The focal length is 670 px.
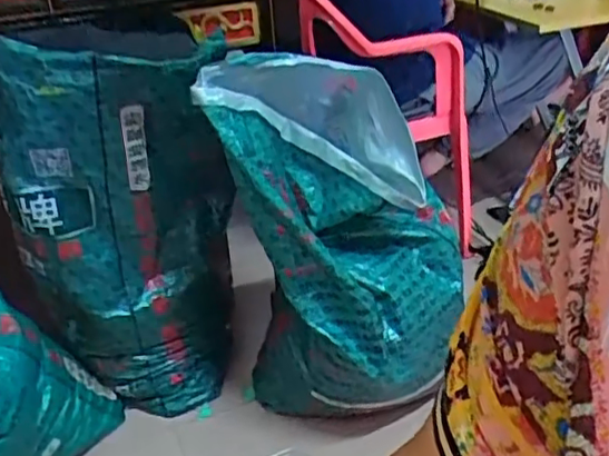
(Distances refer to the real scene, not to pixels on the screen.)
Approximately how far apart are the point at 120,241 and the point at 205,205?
0.155m

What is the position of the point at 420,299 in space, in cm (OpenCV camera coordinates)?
(16.5, 10.3, 95.1)

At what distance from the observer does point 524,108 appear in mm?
1444

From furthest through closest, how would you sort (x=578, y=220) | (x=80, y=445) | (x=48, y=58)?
(x=80, y=445) > (x=48, y=58) > (x=578, y=220)

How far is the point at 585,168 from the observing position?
0.206 meters

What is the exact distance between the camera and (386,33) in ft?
3.871

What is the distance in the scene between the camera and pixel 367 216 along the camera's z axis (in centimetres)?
95.6

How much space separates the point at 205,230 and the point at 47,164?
0.284 metres

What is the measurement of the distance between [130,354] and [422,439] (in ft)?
2.678

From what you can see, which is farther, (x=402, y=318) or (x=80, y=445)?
(x=80, y=445)

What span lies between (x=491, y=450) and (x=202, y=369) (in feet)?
3.084

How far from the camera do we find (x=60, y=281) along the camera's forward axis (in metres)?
0.982

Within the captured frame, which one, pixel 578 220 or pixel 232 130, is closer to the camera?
pixel 578 220

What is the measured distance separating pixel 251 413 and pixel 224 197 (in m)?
0.364

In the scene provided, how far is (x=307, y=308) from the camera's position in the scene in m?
0.925

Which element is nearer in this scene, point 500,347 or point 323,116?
point 500,347

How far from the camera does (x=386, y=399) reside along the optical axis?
1003 mm

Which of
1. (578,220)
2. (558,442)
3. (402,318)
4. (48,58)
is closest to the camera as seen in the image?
(578,220)

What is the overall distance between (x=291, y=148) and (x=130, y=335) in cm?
39.4

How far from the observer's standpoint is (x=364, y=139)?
954 millimetres

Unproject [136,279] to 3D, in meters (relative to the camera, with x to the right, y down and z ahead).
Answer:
(-0.257, 0.079, 1.035)

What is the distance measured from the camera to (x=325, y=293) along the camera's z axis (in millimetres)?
924

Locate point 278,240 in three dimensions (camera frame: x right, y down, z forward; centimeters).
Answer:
(-3.4, 1.7, 89.7)
